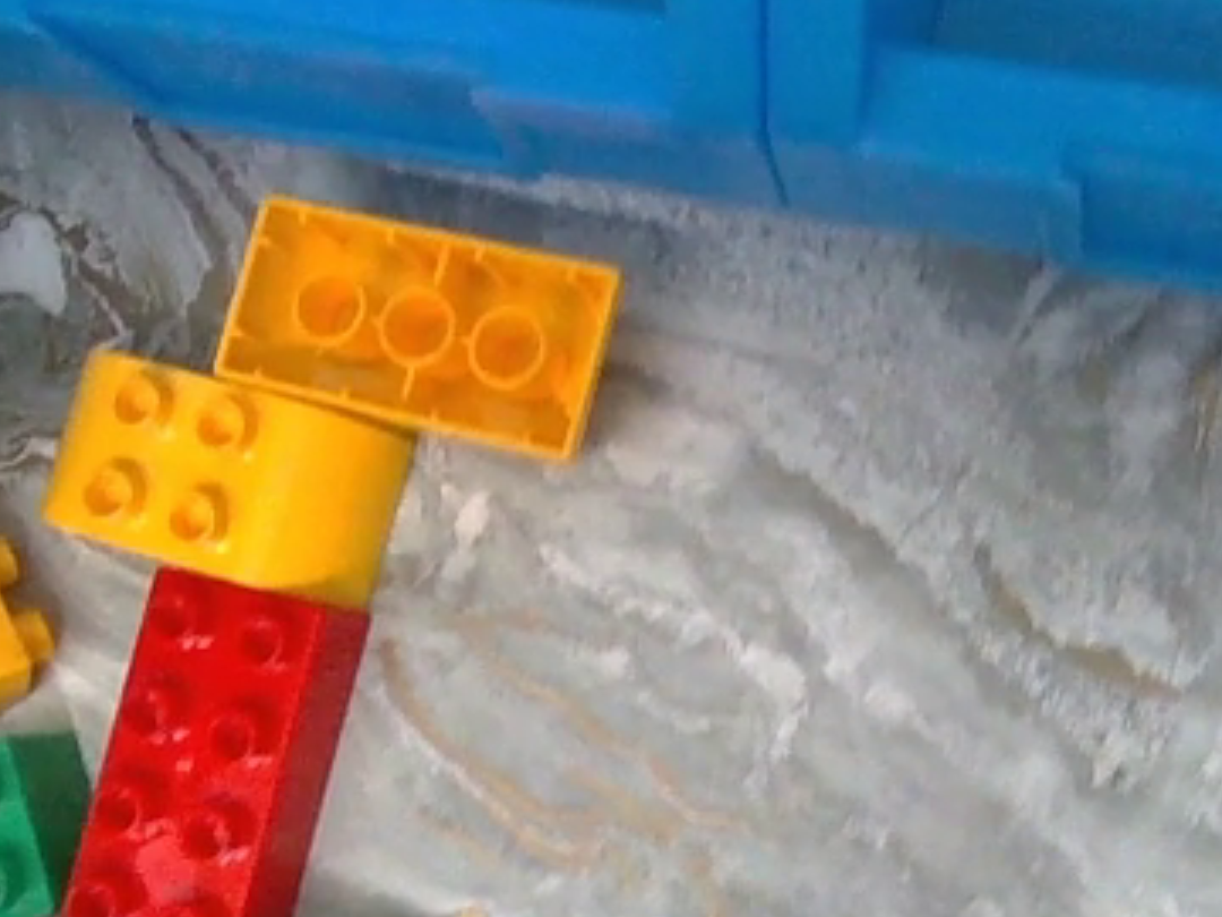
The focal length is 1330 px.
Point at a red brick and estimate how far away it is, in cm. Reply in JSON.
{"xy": [218, 769], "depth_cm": 21.5}
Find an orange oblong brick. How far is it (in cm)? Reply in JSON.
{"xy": [415, 331], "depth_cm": 21.9}
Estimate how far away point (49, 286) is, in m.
0.25
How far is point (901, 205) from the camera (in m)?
0.19
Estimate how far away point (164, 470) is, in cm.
22.2
